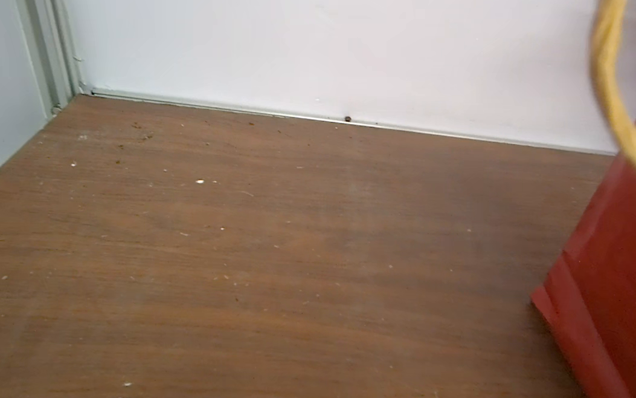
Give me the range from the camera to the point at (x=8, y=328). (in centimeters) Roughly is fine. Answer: 23 cm.
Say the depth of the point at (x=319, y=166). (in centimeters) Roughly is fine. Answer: 38 cm.
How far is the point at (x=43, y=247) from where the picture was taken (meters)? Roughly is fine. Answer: 0.28 m.
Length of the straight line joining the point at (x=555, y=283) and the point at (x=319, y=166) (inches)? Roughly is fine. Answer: 8 in.
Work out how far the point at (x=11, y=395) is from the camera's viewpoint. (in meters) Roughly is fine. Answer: 0.21 m.
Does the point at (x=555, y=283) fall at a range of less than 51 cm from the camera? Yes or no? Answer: Yes.
